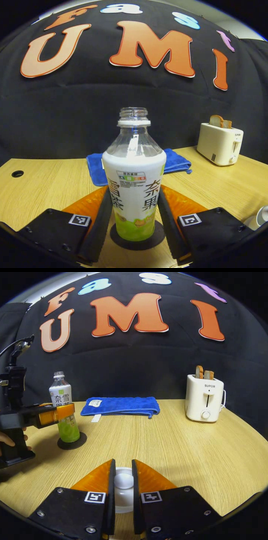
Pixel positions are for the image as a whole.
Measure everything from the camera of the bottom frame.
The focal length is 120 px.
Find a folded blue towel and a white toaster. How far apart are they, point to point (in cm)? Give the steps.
Folded blue towel: pixel (121, 406), depth ~ 52.2 cm
White toaster: pixel (205, 396), depth ~ 32.0 cm
Offset in the image plane ~ 27.4 cm
Depth offset = 52.2 - 32.0 = 20.2 cm
Straight-line distance = sqrt(offset in the image plane**2 + depth offset**2) = sqrt(27.4**2 + 20.2**2) = 34.0 cm
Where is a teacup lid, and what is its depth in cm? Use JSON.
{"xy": [124, 481], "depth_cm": 10.5}
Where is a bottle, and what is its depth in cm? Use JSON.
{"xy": [61, 394], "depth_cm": 24.2}
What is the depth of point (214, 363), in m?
0.434
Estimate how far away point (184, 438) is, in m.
0.293
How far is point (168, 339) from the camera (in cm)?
44.2
